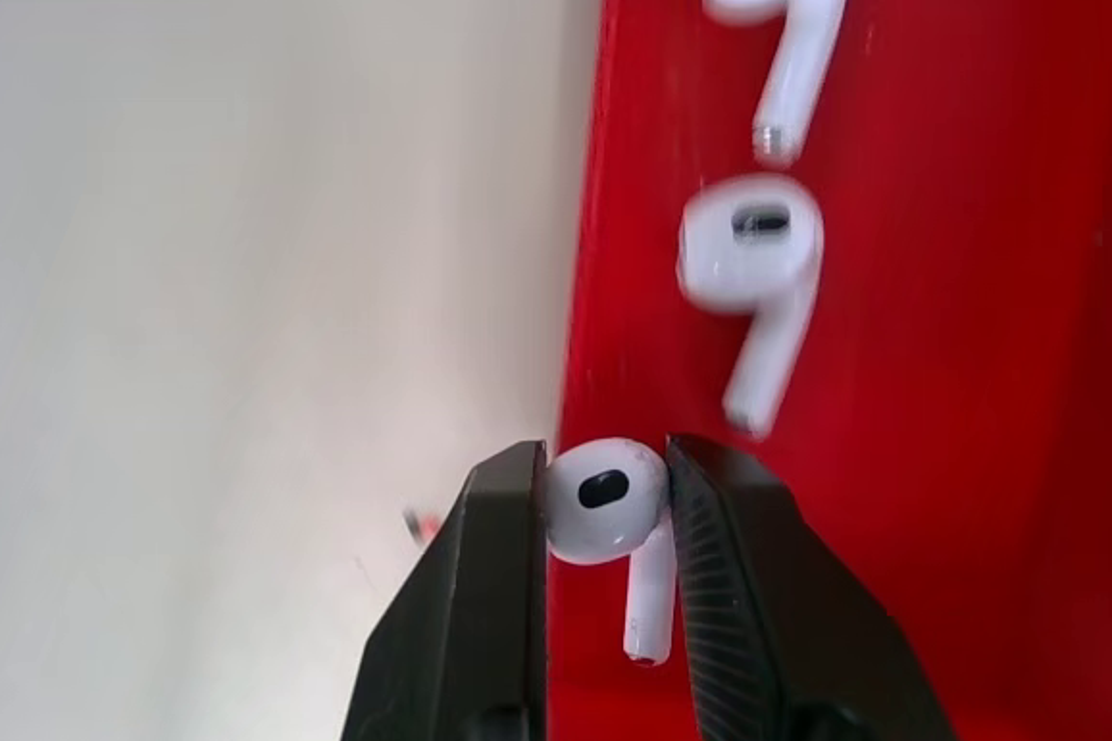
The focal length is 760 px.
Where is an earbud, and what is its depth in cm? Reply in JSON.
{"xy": [753, 228], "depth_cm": 11.1}
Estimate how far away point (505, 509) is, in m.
0.077
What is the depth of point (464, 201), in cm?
12.8
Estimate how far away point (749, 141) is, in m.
0.119
